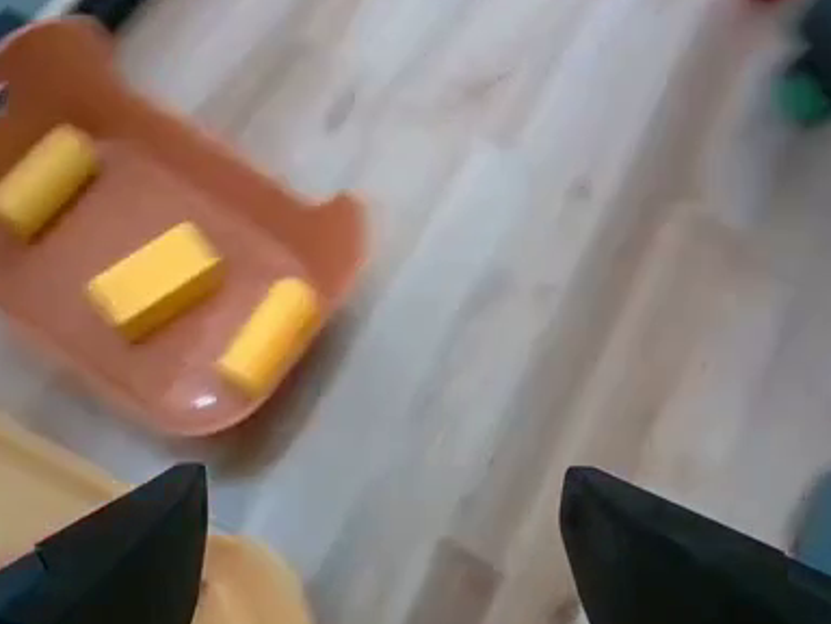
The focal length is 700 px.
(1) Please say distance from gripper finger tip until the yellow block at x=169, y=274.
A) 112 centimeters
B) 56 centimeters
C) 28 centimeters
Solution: C) 28 centimeters
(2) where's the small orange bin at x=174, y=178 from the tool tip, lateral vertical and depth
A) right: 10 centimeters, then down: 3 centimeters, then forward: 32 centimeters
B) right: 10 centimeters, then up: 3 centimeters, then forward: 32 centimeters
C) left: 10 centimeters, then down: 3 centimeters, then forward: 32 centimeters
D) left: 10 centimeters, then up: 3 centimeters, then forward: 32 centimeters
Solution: D) left: 10 centimeters, then up: 3 centimeters, then forward: 32 centimeters
